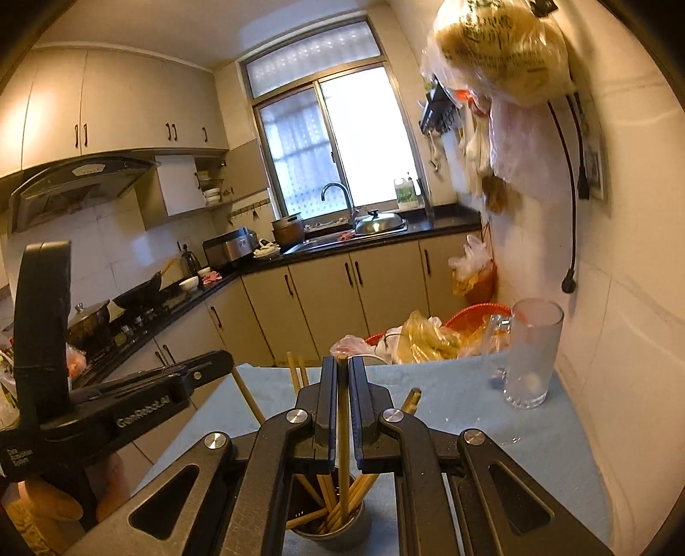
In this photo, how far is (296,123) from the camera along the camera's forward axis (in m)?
1.77

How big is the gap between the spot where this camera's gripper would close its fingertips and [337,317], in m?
1.44

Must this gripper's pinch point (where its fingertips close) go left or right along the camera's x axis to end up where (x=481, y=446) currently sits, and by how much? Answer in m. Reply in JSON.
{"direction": "right", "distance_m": 0.040}

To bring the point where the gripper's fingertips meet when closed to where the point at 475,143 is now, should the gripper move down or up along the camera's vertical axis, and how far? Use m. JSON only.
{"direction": "up", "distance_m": 0.496}

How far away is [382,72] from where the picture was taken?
1415mm

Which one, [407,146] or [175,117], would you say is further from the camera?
[407,146]

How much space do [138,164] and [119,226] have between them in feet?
1.71

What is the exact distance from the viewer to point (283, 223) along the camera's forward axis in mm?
1757

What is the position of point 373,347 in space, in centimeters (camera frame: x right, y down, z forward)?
(12.4, 17.6, 86.8)

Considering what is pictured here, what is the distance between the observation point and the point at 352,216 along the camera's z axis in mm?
1715

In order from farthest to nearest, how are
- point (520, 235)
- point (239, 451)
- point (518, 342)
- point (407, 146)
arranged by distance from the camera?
point (407, 146), point (520, 235), point (518, 342), point (239, 451)

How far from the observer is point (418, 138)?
4.933ft

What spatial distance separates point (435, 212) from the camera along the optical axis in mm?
1603

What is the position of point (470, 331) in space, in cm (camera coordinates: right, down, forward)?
(43.9, 12.0, 78.1)

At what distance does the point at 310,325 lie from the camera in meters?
1.63

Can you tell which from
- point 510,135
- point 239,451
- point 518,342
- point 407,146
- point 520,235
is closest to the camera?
point 239,451

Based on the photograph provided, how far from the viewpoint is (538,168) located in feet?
1.18

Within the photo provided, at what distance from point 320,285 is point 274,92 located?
1660 millimetres

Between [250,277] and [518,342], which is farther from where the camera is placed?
[250,277]

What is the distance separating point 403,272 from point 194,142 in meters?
1.65

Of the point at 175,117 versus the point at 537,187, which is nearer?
the point at 537,187

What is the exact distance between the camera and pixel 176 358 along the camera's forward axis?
3.409 ft

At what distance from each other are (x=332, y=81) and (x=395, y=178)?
37.62 inches

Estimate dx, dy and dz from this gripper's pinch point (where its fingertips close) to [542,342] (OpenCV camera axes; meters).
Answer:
(0.263, 0.025, 0.129)

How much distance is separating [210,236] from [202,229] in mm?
107

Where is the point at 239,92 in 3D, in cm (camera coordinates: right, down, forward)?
(-80.6, -167.8, 158.7)

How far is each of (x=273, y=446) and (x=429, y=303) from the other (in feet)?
4.64
